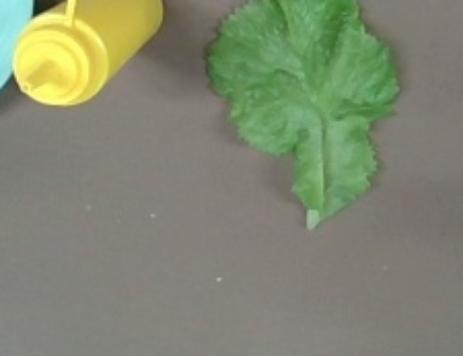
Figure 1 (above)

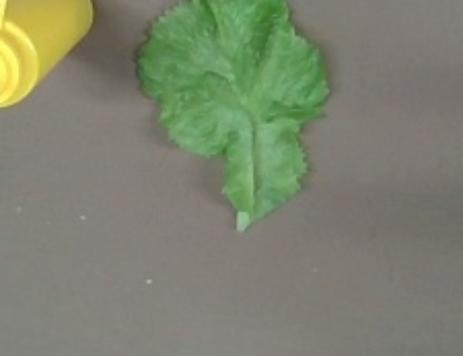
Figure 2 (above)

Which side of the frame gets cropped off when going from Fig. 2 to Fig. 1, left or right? right
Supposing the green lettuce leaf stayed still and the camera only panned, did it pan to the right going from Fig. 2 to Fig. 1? no
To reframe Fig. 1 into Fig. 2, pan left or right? right
